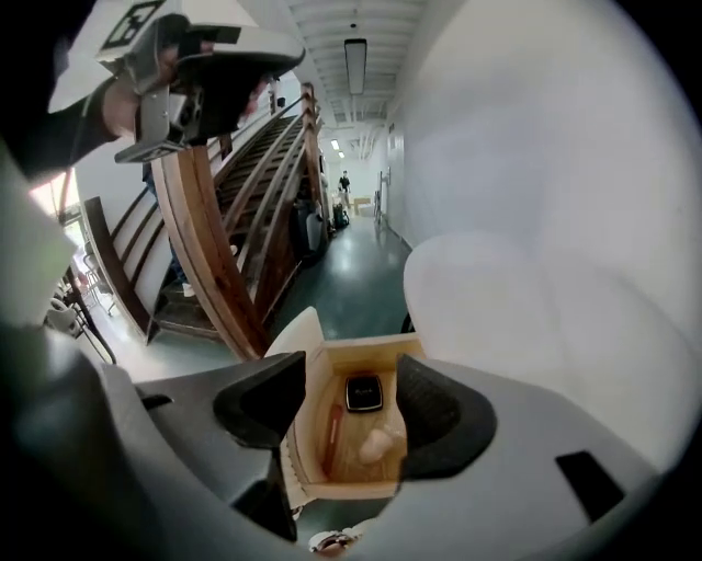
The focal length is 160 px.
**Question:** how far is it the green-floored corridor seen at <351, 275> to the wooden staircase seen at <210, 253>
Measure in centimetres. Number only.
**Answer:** 142.9

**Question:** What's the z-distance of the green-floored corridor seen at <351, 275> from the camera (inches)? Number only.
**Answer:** 72.4

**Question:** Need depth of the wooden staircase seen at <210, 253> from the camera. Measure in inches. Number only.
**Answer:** 20.2

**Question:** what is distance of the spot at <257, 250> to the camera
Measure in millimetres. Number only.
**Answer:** 1216

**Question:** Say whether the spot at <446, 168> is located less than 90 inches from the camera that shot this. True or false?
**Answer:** True.

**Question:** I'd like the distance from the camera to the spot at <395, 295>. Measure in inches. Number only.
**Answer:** 59.7

